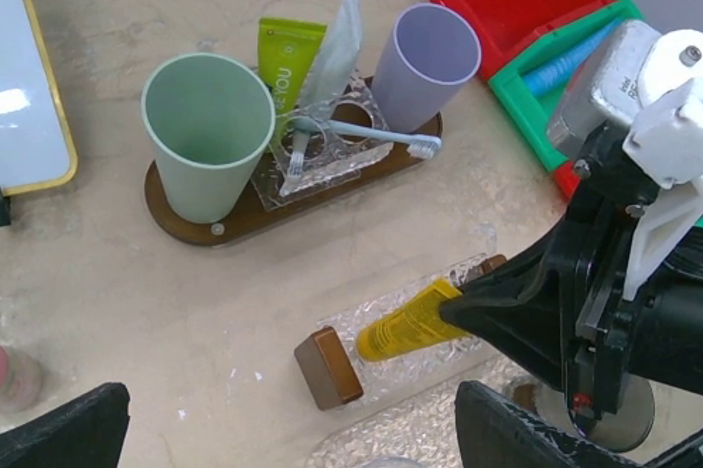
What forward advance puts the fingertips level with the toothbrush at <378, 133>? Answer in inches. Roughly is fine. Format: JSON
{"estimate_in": 12}
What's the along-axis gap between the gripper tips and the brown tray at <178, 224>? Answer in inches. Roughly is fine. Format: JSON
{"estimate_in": 11}
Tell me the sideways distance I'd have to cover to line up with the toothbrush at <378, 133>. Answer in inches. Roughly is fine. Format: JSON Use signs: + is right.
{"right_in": 2}
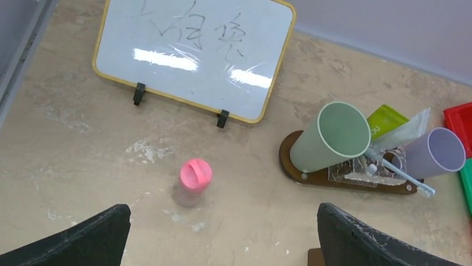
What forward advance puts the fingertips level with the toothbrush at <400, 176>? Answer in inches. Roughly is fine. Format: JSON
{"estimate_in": 9}
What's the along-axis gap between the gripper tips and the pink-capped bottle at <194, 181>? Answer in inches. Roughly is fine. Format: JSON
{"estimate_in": 6}
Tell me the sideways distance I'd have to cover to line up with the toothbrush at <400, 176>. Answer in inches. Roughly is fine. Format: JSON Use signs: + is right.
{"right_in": 11}
